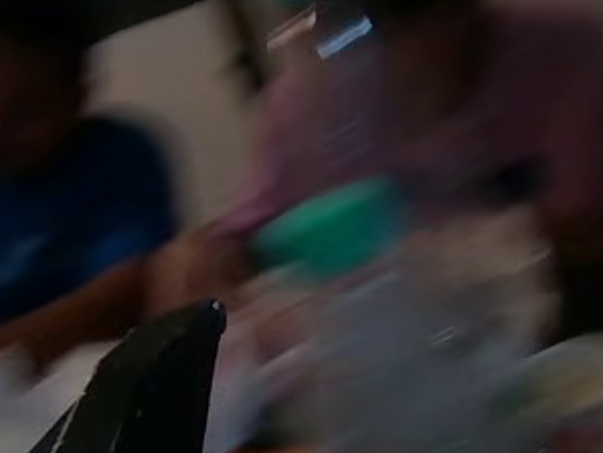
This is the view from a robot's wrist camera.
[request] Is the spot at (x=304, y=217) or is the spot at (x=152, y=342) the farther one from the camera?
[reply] The spot at (x=304, y=217).
